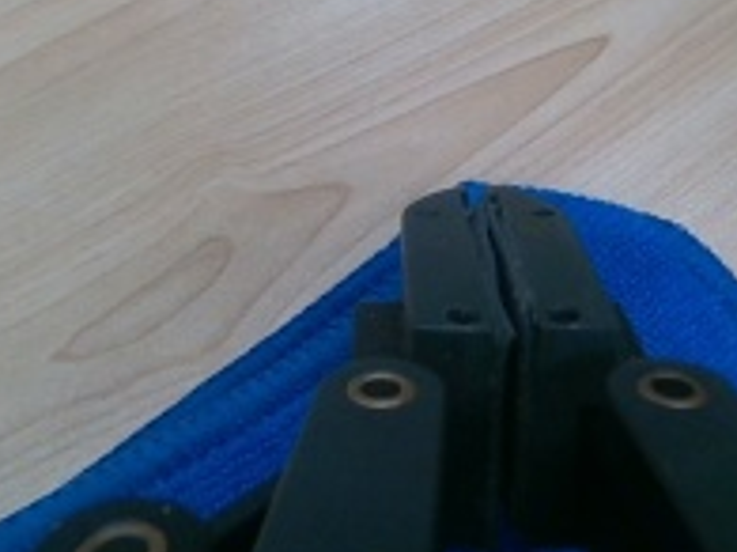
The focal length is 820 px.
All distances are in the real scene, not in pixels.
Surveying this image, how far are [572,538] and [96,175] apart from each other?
4.62 inches

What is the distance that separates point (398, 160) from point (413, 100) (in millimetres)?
16

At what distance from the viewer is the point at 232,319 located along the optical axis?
5.95 inches

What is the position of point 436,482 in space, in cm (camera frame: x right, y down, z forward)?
(0.5, 1.5, 6.2)

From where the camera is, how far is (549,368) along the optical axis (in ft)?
0.26

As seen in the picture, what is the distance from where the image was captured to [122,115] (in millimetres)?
168

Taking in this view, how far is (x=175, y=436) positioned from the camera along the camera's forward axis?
115 millimetres

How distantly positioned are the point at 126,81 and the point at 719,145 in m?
0.13

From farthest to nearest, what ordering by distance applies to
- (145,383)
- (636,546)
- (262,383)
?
(145,383), (262,383), (636,546)

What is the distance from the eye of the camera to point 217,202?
0.527 feet

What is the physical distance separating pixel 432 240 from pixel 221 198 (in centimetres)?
7.1

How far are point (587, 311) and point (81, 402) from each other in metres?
0.10

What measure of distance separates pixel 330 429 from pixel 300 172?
10.2cm

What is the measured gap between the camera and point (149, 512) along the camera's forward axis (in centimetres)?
6.5

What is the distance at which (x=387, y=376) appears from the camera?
0.08 metres

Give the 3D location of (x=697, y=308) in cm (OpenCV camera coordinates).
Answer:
(5.5, 0.5, 13.6)

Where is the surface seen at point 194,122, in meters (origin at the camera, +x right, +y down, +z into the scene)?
(-0.036, -0.032, 0.168)

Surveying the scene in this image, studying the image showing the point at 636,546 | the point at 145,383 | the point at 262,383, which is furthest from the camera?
the point at 145,383

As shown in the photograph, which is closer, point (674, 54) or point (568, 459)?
point (568, 459)

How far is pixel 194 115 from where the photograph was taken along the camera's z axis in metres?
0.17

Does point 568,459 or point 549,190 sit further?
point 549,190

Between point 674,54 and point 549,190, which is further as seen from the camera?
point 674,54

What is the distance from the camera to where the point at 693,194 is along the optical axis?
167 mm
